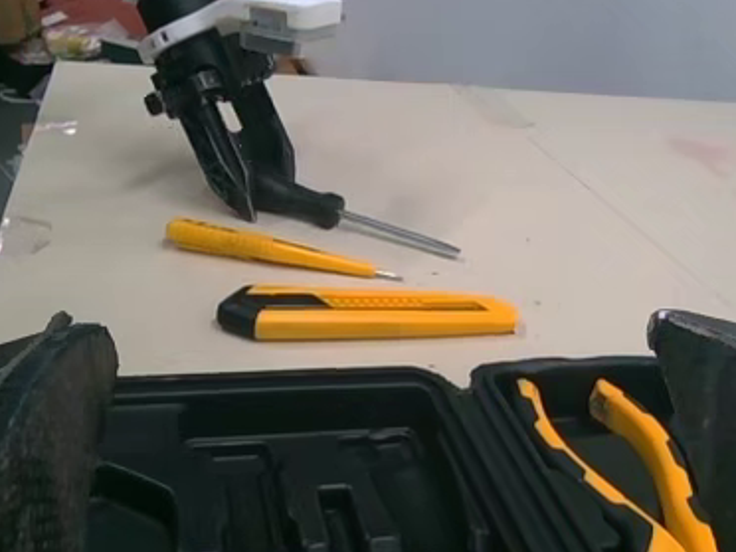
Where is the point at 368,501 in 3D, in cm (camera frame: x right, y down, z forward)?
(0.0, 7.0, 24.2)

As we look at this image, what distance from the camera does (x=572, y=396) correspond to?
0.303 m

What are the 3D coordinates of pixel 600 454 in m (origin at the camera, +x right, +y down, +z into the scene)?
(0.080, 0.062, 0.275)

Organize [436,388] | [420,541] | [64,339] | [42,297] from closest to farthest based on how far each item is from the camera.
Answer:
[64,339]
[420,541]
[436,388]
[42,297]

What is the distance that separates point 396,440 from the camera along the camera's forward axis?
0.275m

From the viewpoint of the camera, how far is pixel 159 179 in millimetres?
476

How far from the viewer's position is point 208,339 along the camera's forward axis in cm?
34.0

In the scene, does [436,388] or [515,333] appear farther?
[515,333]

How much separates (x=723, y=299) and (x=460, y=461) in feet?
0.803

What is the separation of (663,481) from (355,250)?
0.709 ft

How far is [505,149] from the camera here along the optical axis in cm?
61.0

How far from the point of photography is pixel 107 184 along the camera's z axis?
0.462m

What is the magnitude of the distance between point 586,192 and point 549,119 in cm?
16.6

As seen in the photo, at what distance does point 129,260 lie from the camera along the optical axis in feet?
1.272

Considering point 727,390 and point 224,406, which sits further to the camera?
point 224,406

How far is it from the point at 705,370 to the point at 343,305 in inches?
10.66

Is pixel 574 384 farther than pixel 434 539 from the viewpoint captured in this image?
Yes

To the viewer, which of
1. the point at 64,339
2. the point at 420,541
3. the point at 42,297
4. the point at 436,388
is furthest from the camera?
the point at 42,297

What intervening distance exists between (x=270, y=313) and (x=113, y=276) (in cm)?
9.0

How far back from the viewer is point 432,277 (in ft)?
1.352

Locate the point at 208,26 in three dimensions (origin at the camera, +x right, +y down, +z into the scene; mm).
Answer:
(-85, -132, 406)

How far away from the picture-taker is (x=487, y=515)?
0.236 meters

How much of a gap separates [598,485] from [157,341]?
0.188 metres
